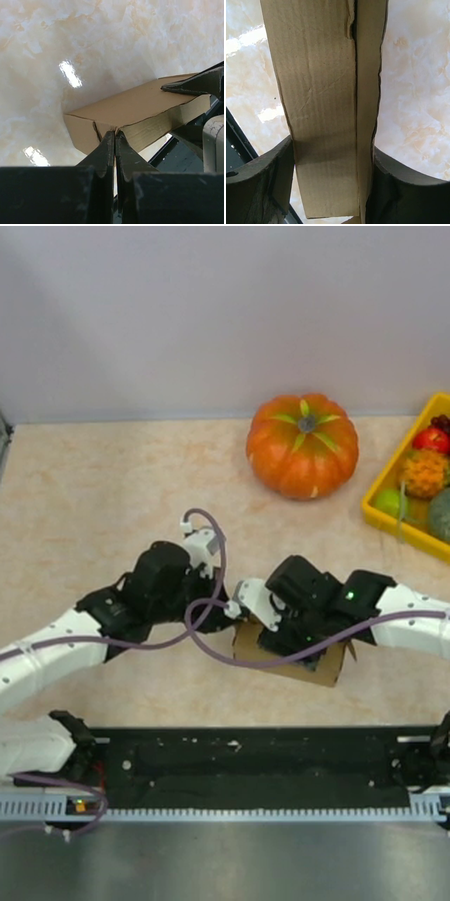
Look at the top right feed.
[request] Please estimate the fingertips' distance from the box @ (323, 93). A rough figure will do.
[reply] 0.05 m
